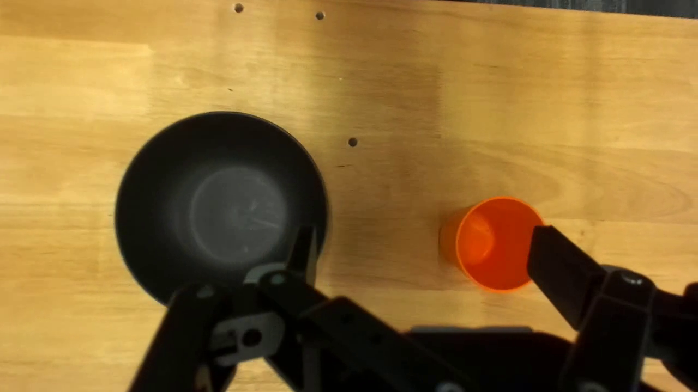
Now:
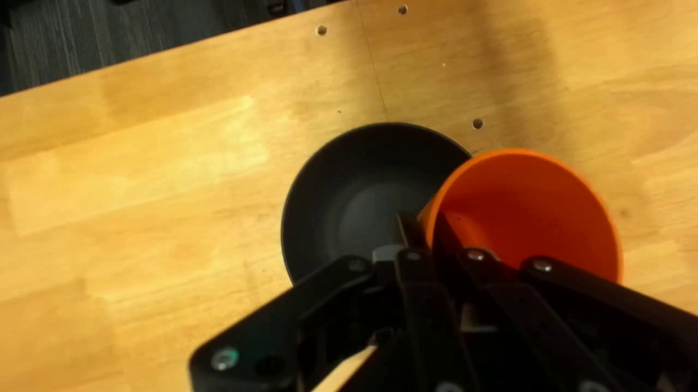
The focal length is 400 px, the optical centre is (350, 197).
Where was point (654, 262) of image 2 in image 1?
[459, 308]
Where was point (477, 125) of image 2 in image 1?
[352, 143]
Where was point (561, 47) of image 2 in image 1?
[447, 98]
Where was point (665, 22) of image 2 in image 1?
[538, 106]
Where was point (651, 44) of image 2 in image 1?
[520, 121]
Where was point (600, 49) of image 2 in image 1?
[478, 111]
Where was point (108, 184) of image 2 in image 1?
out of view
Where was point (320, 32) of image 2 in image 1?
[237, 9]
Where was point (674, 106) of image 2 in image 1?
[521, 181]
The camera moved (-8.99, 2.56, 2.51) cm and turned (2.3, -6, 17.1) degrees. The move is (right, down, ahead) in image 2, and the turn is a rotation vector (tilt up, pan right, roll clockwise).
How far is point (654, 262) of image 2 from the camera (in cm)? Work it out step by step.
In image 1: (459, 308)
Lens distortion: small
Corrected for the turn = (459, 308) rotated by (-2.3, 6, -17.1) degrees = (539, 285)
Disparity in x = 539 − 654 = -115 px
Pixels from centre = 539 − 350 = 189 px
Depth = (focal length × move right − pixels from centre × move ahead) / disparity = (400 × (-8.99) − 189 × 2.51) / (-115) = (-3596 − 474.39) / (-115) = -4070.39 / (-115) = 35.4 cm
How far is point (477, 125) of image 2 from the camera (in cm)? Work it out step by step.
In image 1: (352, 143)
Lens distortion: small
Corrected for the turn = (352, 143) rotated by (-2.3, 6, -17.1) degrees = (380, 154)
Disparity in x = 380 − 477 = -97 px
Pixels from centre = 380 − 350 = 30 px
Depth = (focal length × move right − pixels from centre × move ahead) / disparity = (400 × (-8.99) − 30 × 2.51) / (-97) = (-3596 − 75.3) / (-97) = -3671.3 / (-97) = 37.8 cm
